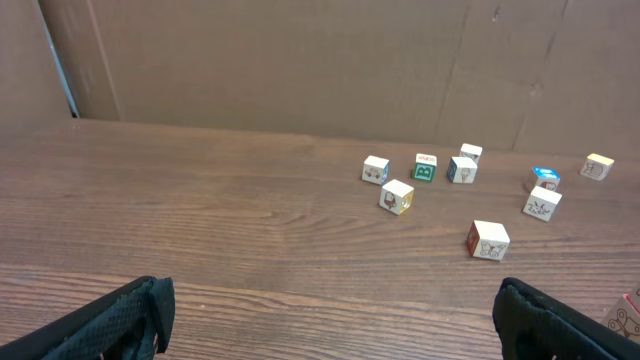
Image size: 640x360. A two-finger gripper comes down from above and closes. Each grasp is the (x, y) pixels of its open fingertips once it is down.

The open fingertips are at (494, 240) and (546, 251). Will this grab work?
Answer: No

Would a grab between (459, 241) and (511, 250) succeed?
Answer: Yes

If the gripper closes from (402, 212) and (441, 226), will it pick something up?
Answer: No

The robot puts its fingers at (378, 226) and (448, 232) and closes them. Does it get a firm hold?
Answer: No

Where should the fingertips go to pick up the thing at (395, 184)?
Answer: [[378, 196], [413, 209]]

